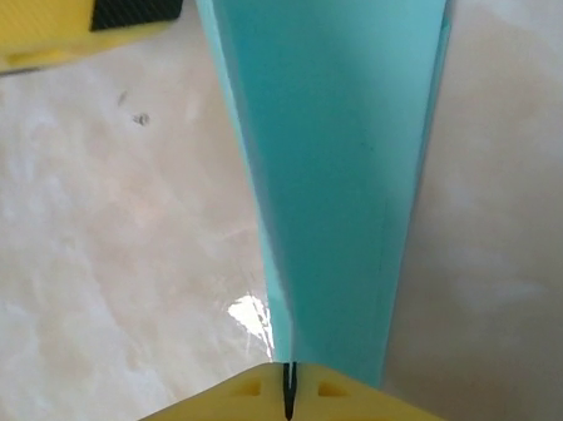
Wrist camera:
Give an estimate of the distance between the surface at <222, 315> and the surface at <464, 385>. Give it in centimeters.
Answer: The distance is about 5.8 cm.
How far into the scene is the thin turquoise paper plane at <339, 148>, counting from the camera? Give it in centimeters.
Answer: Somewhere near 10.8 cm.
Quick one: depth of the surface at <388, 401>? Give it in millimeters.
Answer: Approximately 74 mm.
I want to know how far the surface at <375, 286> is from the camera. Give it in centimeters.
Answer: It's about 10.5 cm away.
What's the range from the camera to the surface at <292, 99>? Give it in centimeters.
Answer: About 11.2 cm.
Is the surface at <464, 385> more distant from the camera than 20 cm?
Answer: No
